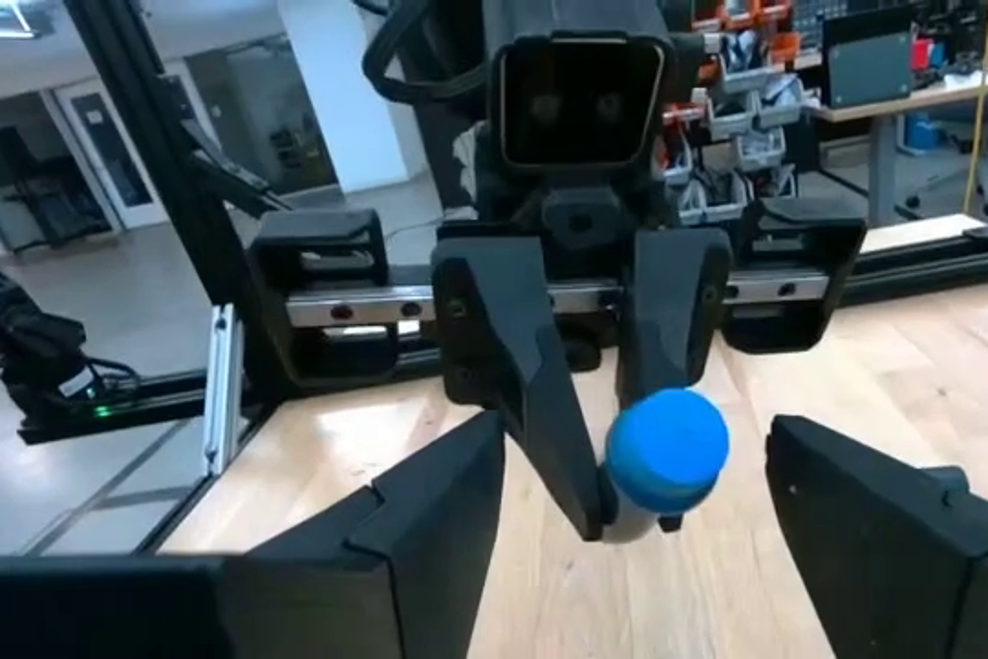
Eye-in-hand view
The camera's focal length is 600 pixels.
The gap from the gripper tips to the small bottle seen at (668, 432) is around 0.018 m.
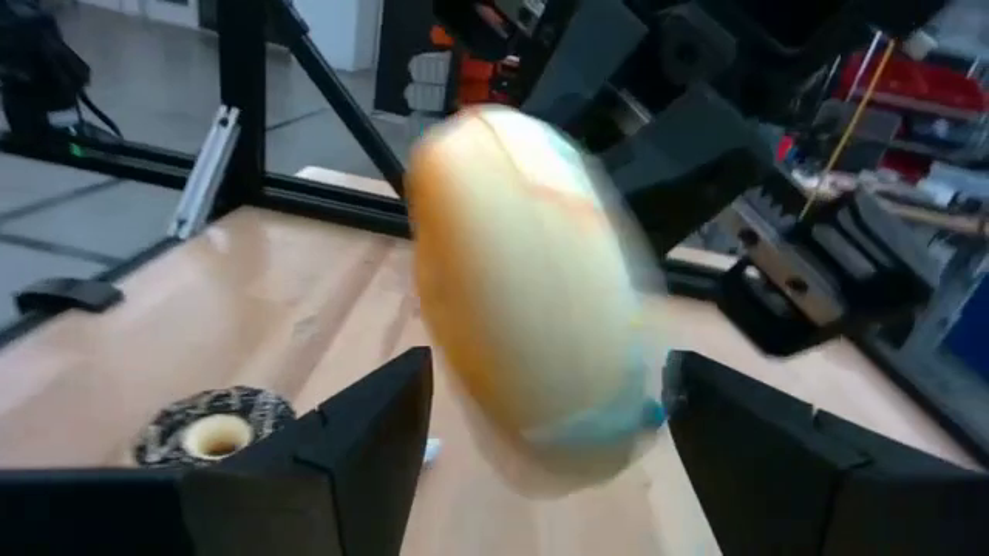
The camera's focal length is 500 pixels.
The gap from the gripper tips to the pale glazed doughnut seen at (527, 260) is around 0.042 m.
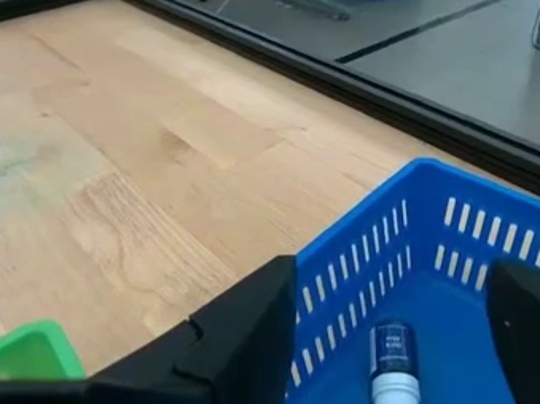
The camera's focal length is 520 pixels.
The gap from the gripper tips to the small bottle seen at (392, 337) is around 0.097 m.
